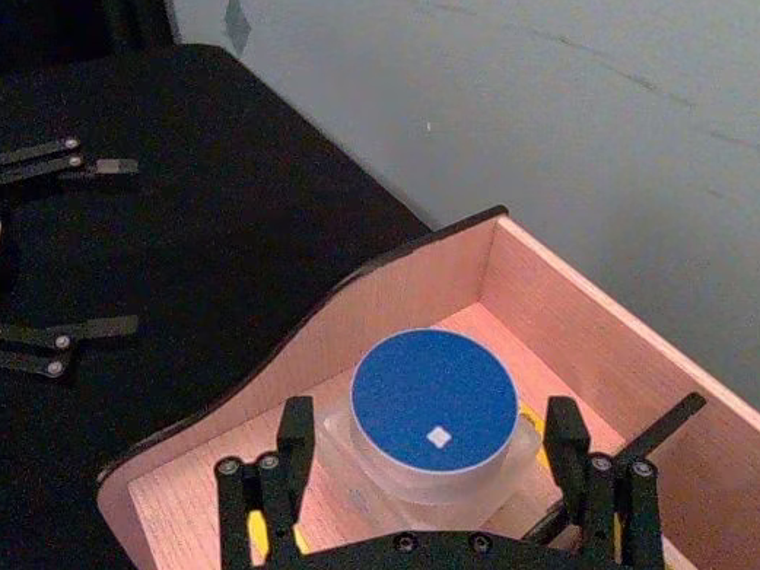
the blue lid grasp width = 49 millimeters.
